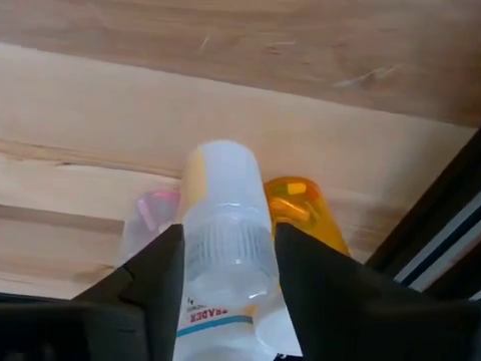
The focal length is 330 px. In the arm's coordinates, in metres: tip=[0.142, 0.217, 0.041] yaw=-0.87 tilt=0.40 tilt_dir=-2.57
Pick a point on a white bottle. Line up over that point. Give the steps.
White bottle: pixel (221, 236)
Spot straight below the gripper: (236, 235)
Offset right in the picture ≈ -0.005 m
Offset up in the picture ≈ 0.004 m
Picture right, in the arm's axes = (cos(yaw), sin(yaw)) = (cos(-0.87), sin(-0.87)) = (0.645, -0.764)
Picture up, in the arm's axes = (-sin(yaw), cos(yaw)) = (0.764, 0.645)
Move = offset right × picture right + offset up × picture up = -0.005 × (0.645, -0.764) + 0.004 × (0.764, 0.645) = (0.000, 0.006) m
Goal = tip + move = (0.142, 0.217) + (0.000, 0.006) = (0.142, 0.223) m
Distance to move = √(0.000² + 0.006²) = 0.006 m
Lined up before moving (within 0.02 m)? 0.006 < 0.02, so yes
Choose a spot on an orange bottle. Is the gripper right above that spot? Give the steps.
Orange bottle: pixel (303, 205)
Spot straight below the gripper: (236, 235)
Offset right in the picture ≈ 0.032 m
Offset up in the picture ≈ -0.020 m (measured parallel to the ground, though from here the point appears above the landing spot)
Picture right, in the arm's axes = (cos(yaw), sin(yaw)) = (cos(-0.87), sin(-0.87)) = (0.645, -0.764)
Picture up, in the arm's axes = (-sin(yaw), cos(yaw)) = (0.764, 0.645)
Move = offset right × picture right + offset up × picture up = 0.032 × (0.645, -0.764) + (-0.020) × (0.764, 0.645) = (0.005, -0.037) m
Goal = tip + move = (0.142, 0.217) + (0.005, -0.037) = (0.147, 0.180) m
Distance to move = √(0.005² + (-0.037)²) = 0.037 m
Lined up (within 0.02 m)? 0.037 ≥ 0.02, so no
